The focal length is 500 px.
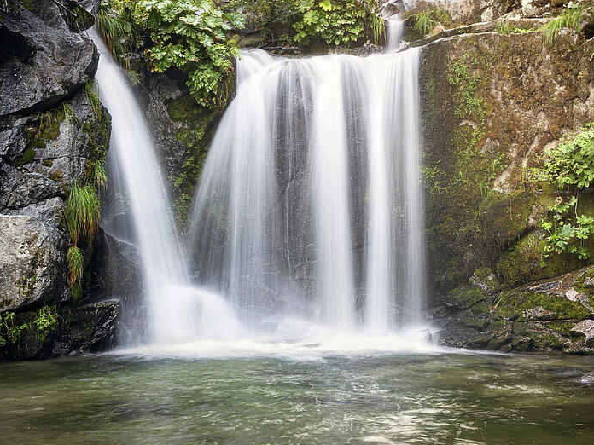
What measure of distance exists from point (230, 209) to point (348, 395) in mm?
5082

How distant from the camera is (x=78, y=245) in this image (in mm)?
6568

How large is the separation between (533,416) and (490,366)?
2.07 metres

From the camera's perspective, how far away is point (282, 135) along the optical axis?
356 inches

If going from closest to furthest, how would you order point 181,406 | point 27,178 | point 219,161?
1. point 181,406
2. point 27,178
3. point 219,161

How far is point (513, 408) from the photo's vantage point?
3997 millimetres

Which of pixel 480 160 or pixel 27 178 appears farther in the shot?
pixel 480 160

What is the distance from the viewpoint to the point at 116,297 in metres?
7.26

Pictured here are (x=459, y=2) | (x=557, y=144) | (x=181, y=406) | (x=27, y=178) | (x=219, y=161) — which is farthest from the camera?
(x=459, y=2)

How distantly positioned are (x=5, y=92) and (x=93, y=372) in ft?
12.9

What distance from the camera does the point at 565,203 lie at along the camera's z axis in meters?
7.33

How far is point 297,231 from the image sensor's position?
8758 millimetres

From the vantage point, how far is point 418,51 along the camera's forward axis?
882 centimetres

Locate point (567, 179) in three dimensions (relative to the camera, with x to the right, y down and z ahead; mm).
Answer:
(3873, -621, 7156)

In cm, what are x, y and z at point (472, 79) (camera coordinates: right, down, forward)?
(295, -241, 834)

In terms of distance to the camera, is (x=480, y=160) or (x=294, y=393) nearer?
(x=294, y=393)

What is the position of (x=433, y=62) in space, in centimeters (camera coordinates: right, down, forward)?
(238, -280, 864)

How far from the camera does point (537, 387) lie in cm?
469

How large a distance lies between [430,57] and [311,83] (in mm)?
2151

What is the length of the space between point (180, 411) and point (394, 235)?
5.28 meters

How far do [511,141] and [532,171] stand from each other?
2.22 ft

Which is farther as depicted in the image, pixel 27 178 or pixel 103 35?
pixel 103 35

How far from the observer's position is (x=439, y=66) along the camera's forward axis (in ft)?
28.2
